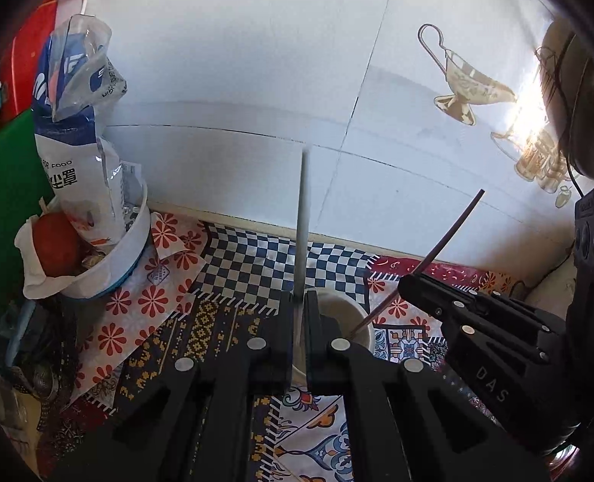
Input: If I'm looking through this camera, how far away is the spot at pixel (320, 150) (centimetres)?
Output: 22.8 cm
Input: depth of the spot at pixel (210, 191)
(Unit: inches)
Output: 11.2 in
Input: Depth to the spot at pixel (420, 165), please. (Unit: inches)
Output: 8.7 in
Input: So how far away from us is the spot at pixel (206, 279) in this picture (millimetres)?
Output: 293 mm
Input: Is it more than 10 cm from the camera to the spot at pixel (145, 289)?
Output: yes
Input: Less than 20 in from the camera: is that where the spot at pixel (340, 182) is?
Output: yes
